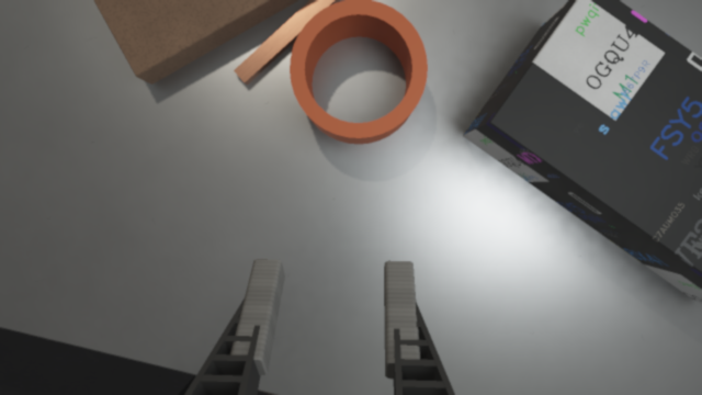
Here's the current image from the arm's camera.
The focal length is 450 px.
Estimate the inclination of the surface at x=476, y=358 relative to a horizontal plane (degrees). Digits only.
0
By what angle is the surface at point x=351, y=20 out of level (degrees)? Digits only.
89
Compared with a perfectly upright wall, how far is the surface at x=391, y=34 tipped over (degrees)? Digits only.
0
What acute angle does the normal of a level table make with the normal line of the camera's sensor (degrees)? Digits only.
2
